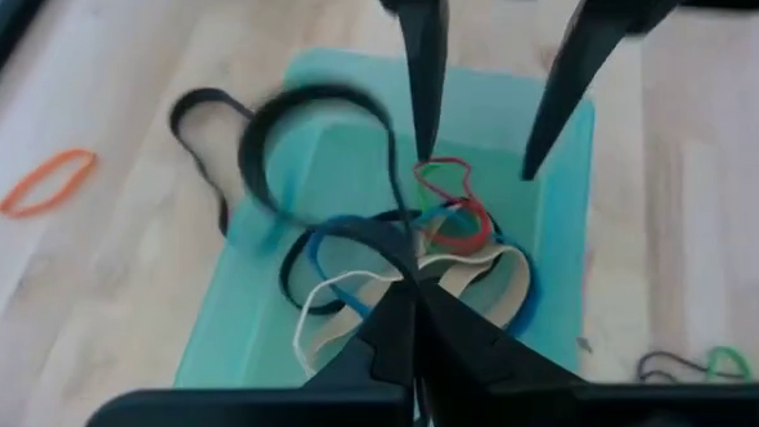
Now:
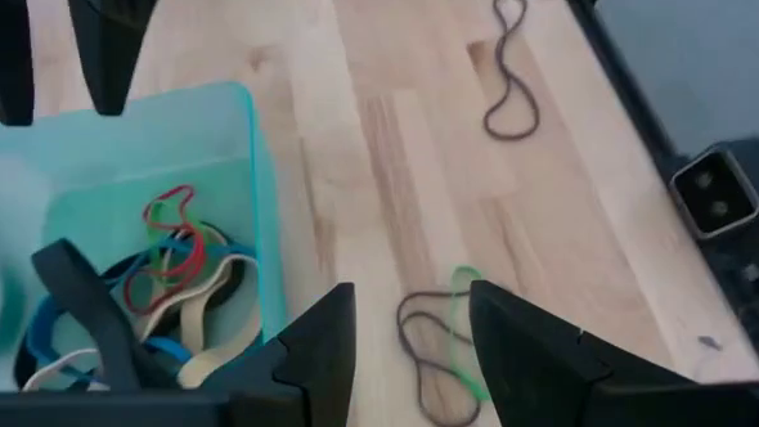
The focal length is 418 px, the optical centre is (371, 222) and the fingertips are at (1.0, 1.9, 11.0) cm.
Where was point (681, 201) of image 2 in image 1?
out of view
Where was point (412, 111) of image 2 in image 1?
[703, 167]
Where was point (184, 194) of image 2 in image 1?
[463, 169]
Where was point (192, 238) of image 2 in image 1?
[472, 215]
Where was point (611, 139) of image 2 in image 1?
out of view
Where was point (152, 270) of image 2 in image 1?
[424, 229]
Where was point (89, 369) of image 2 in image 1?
[351, 291]
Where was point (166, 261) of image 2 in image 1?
[438, 226]
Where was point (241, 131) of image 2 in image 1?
[523, 129]
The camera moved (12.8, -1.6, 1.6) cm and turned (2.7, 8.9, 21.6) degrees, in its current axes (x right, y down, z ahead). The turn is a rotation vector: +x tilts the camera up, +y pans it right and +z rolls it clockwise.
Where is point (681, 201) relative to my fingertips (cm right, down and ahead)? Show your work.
Match in image 1: out of view, so can't triangulate
Estimated depth ≈ 25.1 cm
Right of the camera ≈ 18.8 cm
Down from the camera ≈ -1.3 cm
From the fingertips = (right, down, depth) − fingertips = (18.8, -1.3, 25.1) − (1.0, 1.9, 11.0) = (17.8, -3.2, 14.1) cm
Between the fingers? no
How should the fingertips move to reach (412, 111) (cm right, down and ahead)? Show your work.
Match in image 1: (703, 167)
Lens distortion: small
With the camera's turn undone = (703, 167) rotated by (-2.7, -8.9, -21.6) degrees = (573, 96)
Shift in x = 573 − 412 = 161 px
Pixels from centre = 573 − 371 = 202 px
Depth = (focal length × move right − pixels from centre × move ahead) ÷ shift = (418 × 12.8 − 202 × 1.6) ÷ 161 = (5350.4 − 323.2) ÷ 161 = 5027.2 ÷ 161 = 31.2 cm
Right of the camera = (x − centre x) × depth ÷ focal length = (412 − 371) × 31.2 ÷ 418 = 3.1 cm
Down from the camera = (y − centre y) × depth ÷ focal length = (111 − 222) × 31.2 ÷ 418 = -8.3 cm
From the fingertips = (right, down, depth) − fingertips = (3.1, -8.3, 31.2) − (1.0, 1.9, 11.0) = (2.1, -10.2, 20.2) cm
Between the fingers? no
